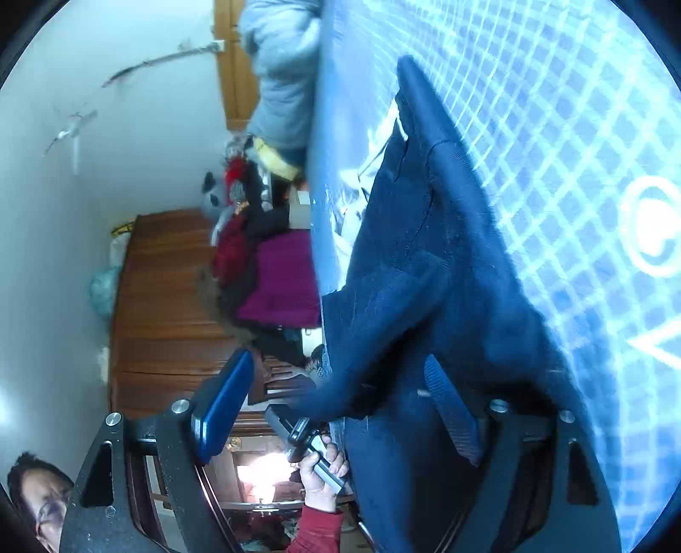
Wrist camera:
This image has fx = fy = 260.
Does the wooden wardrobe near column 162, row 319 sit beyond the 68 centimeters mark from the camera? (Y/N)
Y
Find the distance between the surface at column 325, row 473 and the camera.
34.1 centimeters.
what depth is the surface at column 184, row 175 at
Depth: 164.2 centimeters.
